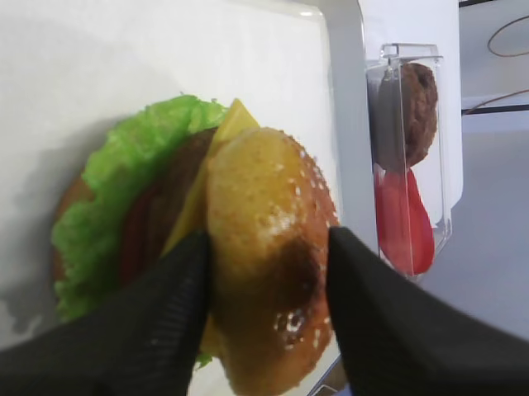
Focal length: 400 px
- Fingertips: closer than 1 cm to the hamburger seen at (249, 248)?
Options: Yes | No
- No
